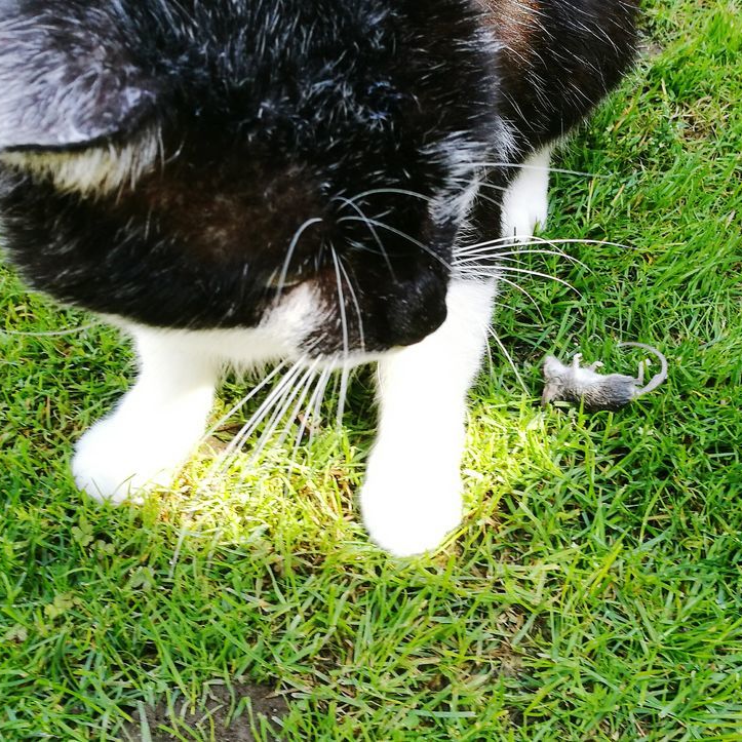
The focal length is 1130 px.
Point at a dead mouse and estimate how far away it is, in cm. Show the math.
Position in the image: (597, 383)
Opposite edges: (545, 386), (667, 377)
Size in pixels = √((667 − 545)² + (386 − 377)²) = 122 px
Physical size ≈ 5.0 cm
Depth = focal length × physical size ÷ size in pixels = 1130 × 5.0 ÷ 122 = 46.3 cm
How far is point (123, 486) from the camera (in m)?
0.421
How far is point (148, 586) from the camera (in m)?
0.405
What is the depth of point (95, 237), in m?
0.308
